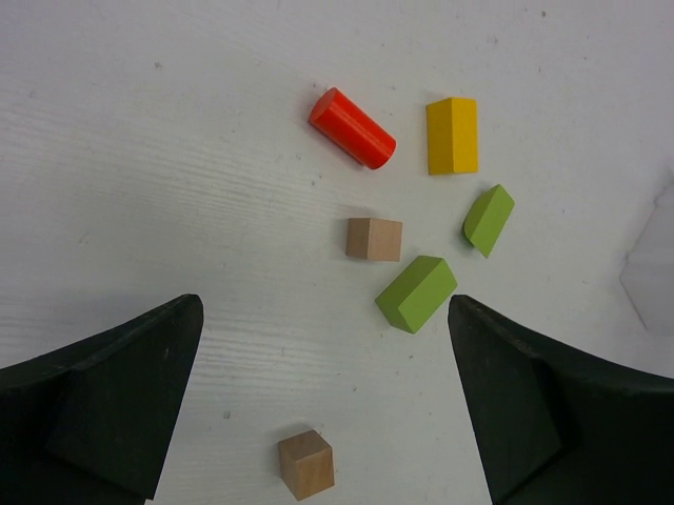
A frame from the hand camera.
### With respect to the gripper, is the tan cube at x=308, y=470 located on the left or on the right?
Left.

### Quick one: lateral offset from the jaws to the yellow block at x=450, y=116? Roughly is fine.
Right 0.08 m.

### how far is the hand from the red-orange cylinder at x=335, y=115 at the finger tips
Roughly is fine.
0.13 m.

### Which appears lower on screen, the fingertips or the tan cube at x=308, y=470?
The tan cube at x=308, y=470.

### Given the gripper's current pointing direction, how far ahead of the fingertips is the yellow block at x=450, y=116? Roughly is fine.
0.17 m.

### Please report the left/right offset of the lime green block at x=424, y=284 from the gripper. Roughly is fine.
Right 0.06 m.

